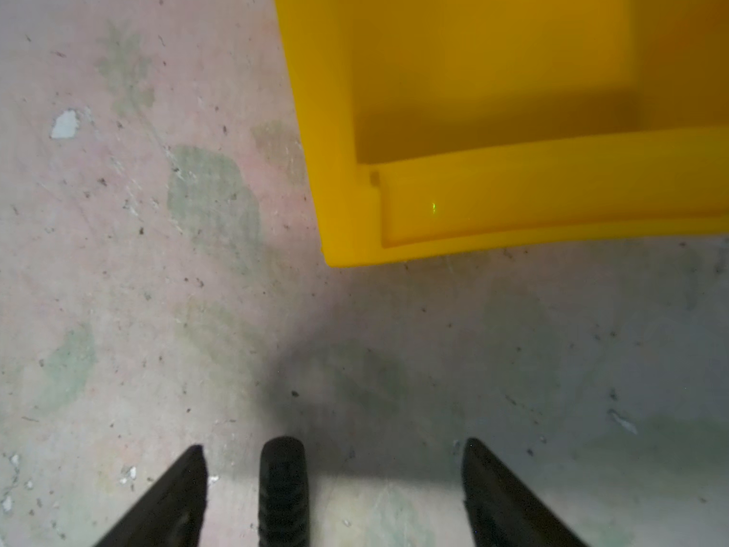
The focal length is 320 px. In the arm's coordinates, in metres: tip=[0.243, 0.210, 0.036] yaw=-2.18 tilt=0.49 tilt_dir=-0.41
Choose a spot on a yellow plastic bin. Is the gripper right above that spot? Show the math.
Yellow plastic bin: at (515, 107)
Going straight down, the gripper lands at: (329, 415)
Error right in the image ~ 0.065 m
Error up in the image ~ 0.101 m
Image right, in the arm's axes = (cos(yaw), sin(yaw)) = (cos(-2.18), sin(-2.18)) = (-0.572, -0.820)
Image up, in the arm's axes = (-sin(yaw), cos(yaw)) = (0.820, -0.572)
Move = error right * image right + error up * image up = 0.065 * (-0.572, -0.820) + 0.101 * (0.820, -0.572) = (0.046, -0.111) m
New position = tip + move = (0.243, 0.210) + (0.046, -0.111) = (0.289, 0.099) m
Distance to move = sqrt(0.046**2 + (-0.111)**2) = 0.120 m
Lined up (within 0.02 m)? 0.120 >= 0.02, so no
